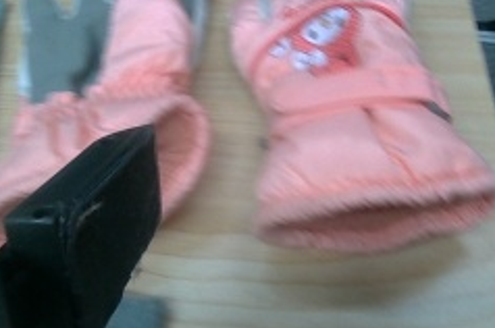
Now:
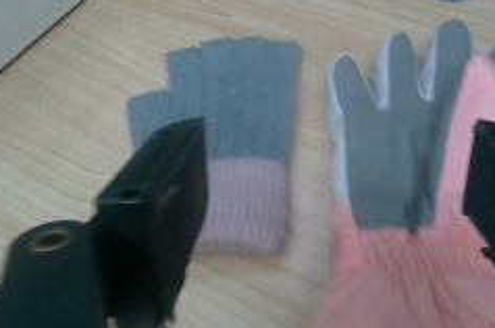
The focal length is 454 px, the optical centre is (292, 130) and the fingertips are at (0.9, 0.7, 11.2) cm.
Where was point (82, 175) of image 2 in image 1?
out of view
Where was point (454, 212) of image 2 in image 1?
[118, 68]
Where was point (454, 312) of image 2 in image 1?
[92, 128]
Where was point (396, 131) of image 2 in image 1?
[76, 29]
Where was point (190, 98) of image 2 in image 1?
out of view
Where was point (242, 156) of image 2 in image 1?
out of view
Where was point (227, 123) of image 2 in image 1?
out of view
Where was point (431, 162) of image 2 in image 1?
[103, 42]
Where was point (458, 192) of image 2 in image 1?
[122, 54]
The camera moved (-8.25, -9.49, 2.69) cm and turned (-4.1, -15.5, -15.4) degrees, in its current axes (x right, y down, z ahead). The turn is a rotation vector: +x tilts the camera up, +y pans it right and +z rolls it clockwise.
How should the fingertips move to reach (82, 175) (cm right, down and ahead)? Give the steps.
Match in image 1: out of view, so can't triangulate
Estimated depth: about 27.0 cm
Right of the camera = (x - centre x) * depth / focal length = (82 - 292) * 27.0 / 454 = -12.5 cm
Down from the camera = (y - centre y) * depth / focal length = (175 - 130) * 27.0 / 454 = 2.7 cm
From the fingertips = (right, down, depth) - fingertips = (-12.5, 2.7, 27.0) - (0.9, 0.7, 11.2) = (-13.4, 2.0, 15.8) cm
Is that point where the fingertips would close? no
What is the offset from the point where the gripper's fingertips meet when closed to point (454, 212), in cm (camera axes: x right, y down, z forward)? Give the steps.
Match in image 1: (118, 68)
Lens distortion: small
With the camera's turn undone = (118, 68) rotated by (4.1, 15.5, 15.4) degrees = (271, 13)
Shift in y = 13 - 212 = -199 px
Pixels from centre = 13 - 130 = -117 px
Depth = (focal length * move down - pixels from centre * move ahead) / shift = (454 * (-9.49) - (-117) * 2.69) / (-199) = (-4308.46 - (-314.73)) / (-199) = -3993.73 / (-199) = 20.1 cm
Right of the camera = (x - centre x) * depth / focal length = (454 - 292) * 20.1 / 454 = 7.2 cm
Down from the camera = (y - centre y) * depth / focal length = (212 - 130) * 20.1 / 454 = 3.6 cm
From the fingertips = (right, down, depth) - fingertips = (7.2, 3.6, 20.1) - (0.9, 0.7, 11.2) = (6.3, 2.9, 8.9) cm
Is that point where the fingertips would close? no
